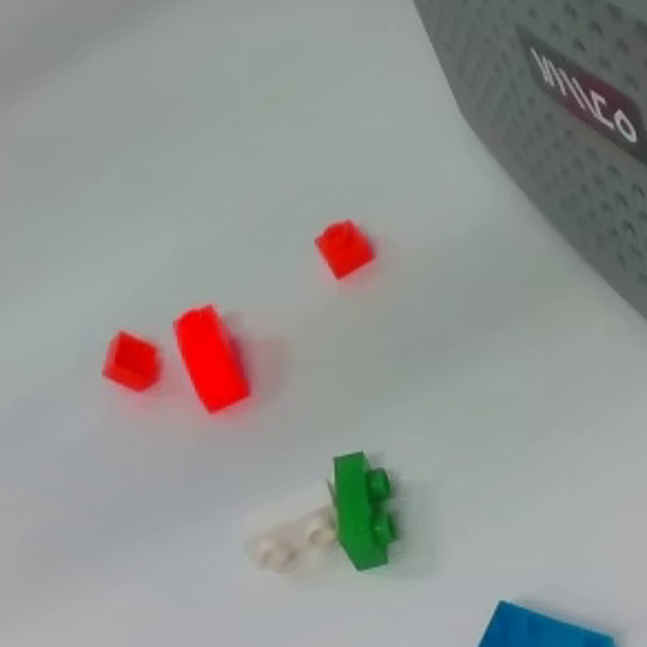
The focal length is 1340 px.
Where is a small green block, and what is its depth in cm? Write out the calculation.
Location: (360, 484)
Endpoints: (357, 452), (371, 567)
Span in pixels = sqrt((371 - 357)**2 + (567 - 452)**2) = 116 px
Physical span ~ 3.4 cm
Distance from the camera = focal length * physical span / span in pixels = 1340 * 3.4 / 116 = 39.3 cm
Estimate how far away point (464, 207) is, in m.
0.470
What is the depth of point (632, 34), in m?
0.279
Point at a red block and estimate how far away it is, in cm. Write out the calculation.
Location: (211, 362)
Endpoints: (190, 310), (229, 405)
Span in pixels = sqrt((229 - 190)**2 + (405 - 310)**2) = 103 px
Physical span ~ 3.7 cm
Distance from the camera = focal length * physical span / span in pixels = 1340 * 3.7 / 103 = 48.1 cm
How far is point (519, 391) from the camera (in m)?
0.408
